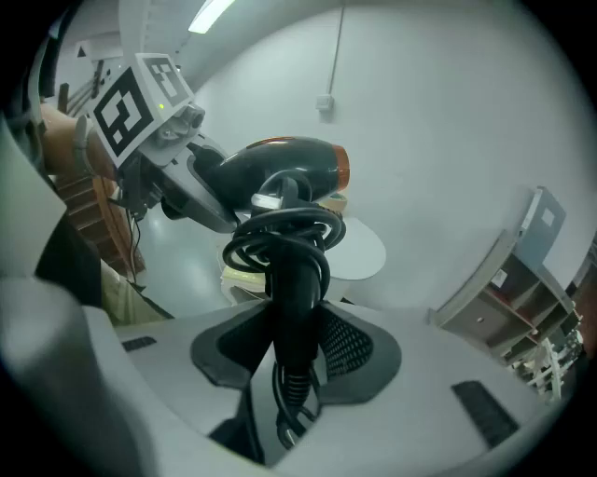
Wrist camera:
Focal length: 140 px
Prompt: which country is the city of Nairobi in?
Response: Kenya

Prompt: depth from camera for point column 301, row 233
Roughly is fine. Answer in a sentence.
Response: Looking through the camera, point column 301, row 233 is about 10 centimeters away.

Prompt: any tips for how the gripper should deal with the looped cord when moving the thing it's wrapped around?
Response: keep the loops from snagging

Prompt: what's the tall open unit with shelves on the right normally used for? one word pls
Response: Storage

Prompt: Check: point column 403, row 288 nearer than 30 centimeters to camera?
Response: No

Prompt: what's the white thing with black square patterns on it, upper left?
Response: It's a block with fiducial markers on its faces.

Prompt: Give me the range from the camera to the black handle near column 295, row 279. Roughly is fine. Answer in a sentence.
Response: From the lens, the black handle near column 295, row 279 is about 10 centimeters away.

Prompt: Quick sanity check: point column 289, row 320 more than 4 centimeters out from the camera?
Response: Yes

